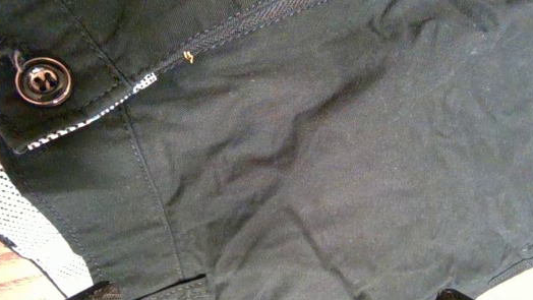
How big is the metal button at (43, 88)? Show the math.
Physical size ≈ 1.6 cm
Edge pixels: (43, 58), (43, 106)
Apparent size = 106 - 58 = 48 px
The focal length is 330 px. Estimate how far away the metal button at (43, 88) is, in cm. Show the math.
Distance from the camera = focal length × physical size / apparent size = 330 × 1.6 / 48 = 11.0 cm
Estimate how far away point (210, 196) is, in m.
0.160
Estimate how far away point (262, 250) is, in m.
0.187
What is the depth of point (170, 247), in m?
0.165
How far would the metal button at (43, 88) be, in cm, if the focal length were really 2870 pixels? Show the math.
Distance from the camera = focal length × physical size / apparent size = 2870 × 1.6 / 48 = 95.7 cm
